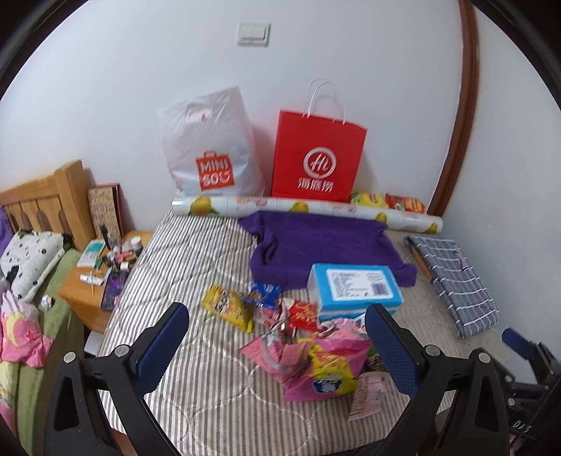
Prompt: What depth would a depth sensor at the camera report for the long printed roll at pixel (301, 208) in inches?
Response: 21.4

Prompt: Tell me if the yellow packet at pixel (230, 308) is nearer to the camera than 6 inches.
Response: Nope.

Prompt: Next: the white Miniso bag at pixel (214, 151) or the blue box at pixel (353, 287), which is closer to the camera?
Response: blue box

Prompt: What distance is there between the folded checked cloth at pixel (452, 277) and the striped mattress at pixel (182, 267) in inches?
Response: 25.7

Prompt: What's the camera's distance to the red paper bag at pixel (316, 158) in inches?
Response: 20.4

Prompt: How far apart are the cluttered nightstand at pixel (94, 281) and the yellow packet at pixel (230, 308) in real space, point to point in inches?
Response: 21.6

Prompt: At what distance from the camera does the purple cloth at pixel (316, 242) appear in inches?
Response: 20.1

